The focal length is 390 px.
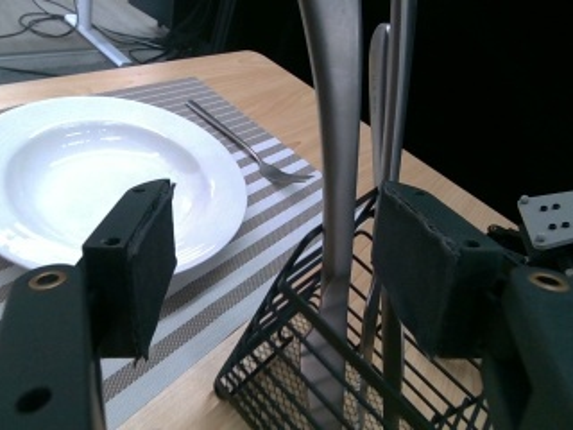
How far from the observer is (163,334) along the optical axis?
0.248 meters

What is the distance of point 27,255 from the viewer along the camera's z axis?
21.5 centimetres

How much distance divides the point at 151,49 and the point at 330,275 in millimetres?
2123

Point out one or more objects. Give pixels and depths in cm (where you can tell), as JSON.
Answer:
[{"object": "black wire caddy", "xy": [292, 357]}, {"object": "white plate", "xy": [94, 169], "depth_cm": 31.9}, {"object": "fork", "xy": [248, 149], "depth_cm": 42.8}]

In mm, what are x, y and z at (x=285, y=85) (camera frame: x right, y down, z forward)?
(-3, -196, 589)

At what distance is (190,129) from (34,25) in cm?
193.9

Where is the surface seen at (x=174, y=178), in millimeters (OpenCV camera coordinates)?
(-101, -33, 343)

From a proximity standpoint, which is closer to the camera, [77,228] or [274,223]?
[77,228]

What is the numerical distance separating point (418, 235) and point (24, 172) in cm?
29.7

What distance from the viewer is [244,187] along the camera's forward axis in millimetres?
327

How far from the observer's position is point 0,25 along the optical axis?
1634 millimetres

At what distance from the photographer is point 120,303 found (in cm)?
7.6

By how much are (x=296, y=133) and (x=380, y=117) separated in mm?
320

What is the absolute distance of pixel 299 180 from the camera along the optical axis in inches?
16.54

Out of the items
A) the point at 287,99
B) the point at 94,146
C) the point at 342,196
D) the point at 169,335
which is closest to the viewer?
the point at 342,196

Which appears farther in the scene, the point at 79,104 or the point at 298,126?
the point at 298,126

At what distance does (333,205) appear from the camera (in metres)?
0.128

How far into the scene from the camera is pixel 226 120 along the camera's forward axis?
0.462 meters
